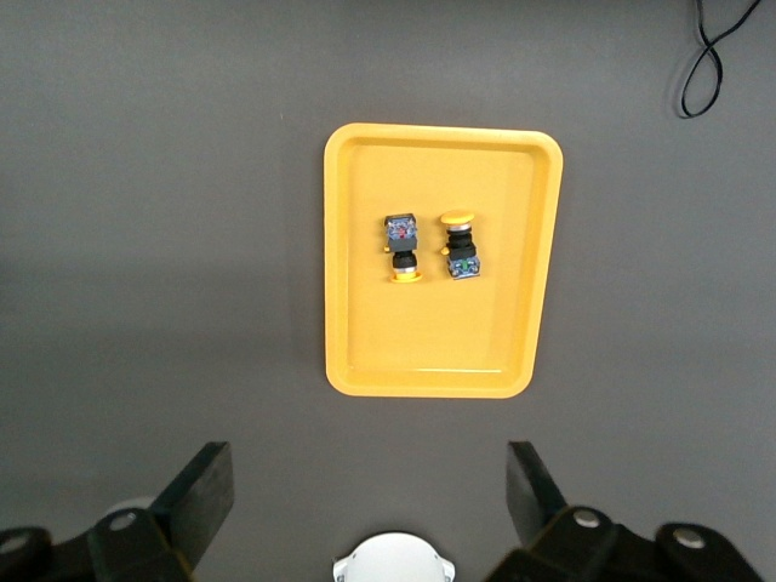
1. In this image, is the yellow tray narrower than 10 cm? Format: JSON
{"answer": false}
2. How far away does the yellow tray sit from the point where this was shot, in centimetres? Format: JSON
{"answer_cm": 61.7}
